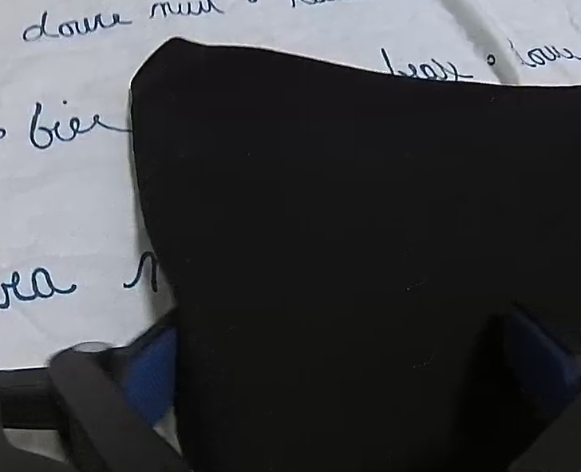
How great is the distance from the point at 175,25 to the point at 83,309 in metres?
0.139

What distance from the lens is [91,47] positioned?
229 mm

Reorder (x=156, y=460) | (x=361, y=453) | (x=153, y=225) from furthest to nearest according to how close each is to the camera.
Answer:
(x=153, y=225) > (x=361, y=453) > (x=156, y=460)

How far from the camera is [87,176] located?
18.8 centimetres

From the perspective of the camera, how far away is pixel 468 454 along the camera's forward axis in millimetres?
128

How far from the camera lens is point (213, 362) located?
0.432 feet

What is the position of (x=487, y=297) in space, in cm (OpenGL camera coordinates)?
(4.7, -1.5, -14.0)

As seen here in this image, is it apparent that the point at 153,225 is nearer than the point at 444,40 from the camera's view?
Yes

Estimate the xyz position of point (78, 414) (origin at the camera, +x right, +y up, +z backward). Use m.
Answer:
(-0.030, -0.025, -0.078)

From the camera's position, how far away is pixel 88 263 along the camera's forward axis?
0.547 feet

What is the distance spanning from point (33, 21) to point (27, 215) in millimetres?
112

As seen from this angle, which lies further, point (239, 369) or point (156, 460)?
point (239, 369)

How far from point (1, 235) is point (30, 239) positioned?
10 millimetres

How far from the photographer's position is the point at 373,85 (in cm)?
18.2

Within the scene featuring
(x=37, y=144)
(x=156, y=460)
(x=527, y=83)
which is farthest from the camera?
(x=527, y=83)

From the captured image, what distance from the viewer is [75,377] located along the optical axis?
0.089 metres

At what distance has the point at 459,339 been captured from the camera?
0.135 meters

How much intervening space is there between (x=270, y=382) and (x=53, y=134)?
0.124 metres

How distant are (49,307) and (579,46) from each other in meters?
0.260

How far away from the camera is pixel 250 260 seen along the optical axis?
0.144 m

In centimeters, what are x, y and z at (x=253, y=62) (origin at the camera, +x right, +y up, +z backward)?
(-1.2, 5.4, -18.4)

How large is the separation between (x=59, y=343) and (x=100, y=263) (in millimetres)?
28

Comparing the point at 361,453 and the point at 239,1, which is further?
the point at 239,1
